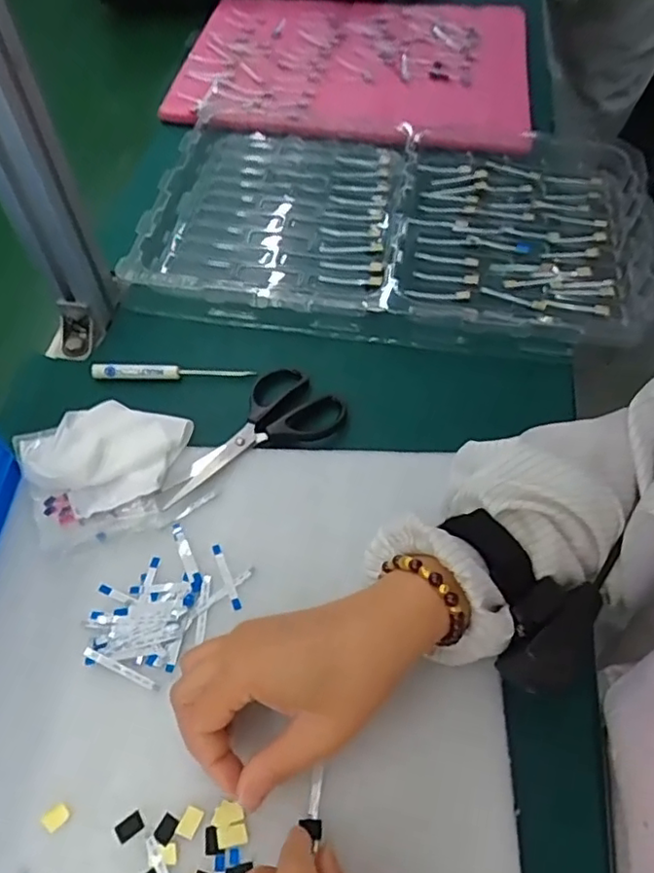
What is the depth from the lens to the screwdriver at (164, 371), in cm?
49.9
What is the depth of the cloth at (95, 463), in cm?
43.5
